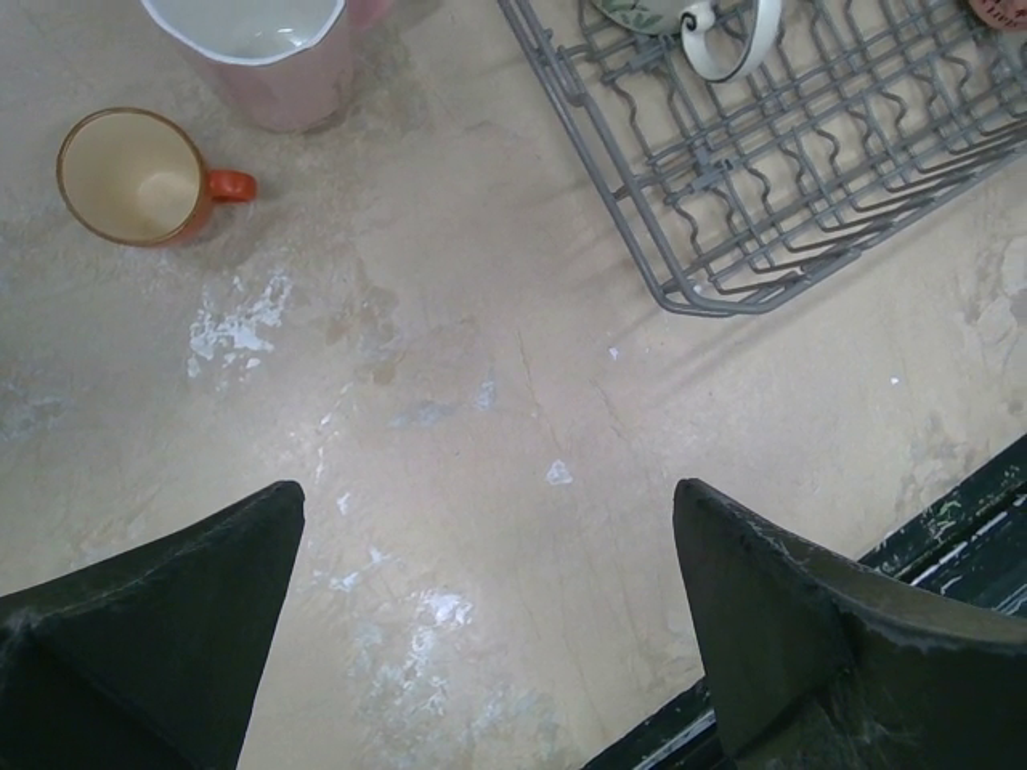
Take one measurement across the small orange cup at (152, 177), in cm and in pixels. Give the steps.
True span ≈ 6.4 cm
Edges: (111, 239), (184, 132)
Span in pixels = sqrt((184 - 111)^2 + (239 - 132)^2) = 130 px
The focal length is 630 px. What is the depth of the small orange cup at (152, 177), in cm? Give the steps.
Depth = focal length * true span / span in pixels = 630 * 6.4 / 130 = 31.0 cm
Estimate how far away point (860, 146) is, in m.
0.424
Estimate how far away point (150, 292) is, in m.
0.350
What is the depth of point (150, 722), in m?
0.086
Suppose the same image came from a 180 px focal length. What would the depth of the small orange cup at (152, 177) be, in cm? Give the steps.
Depth = focal length * true span / span in pixels = 180 * 6.4 / 130 = 8.9 cm
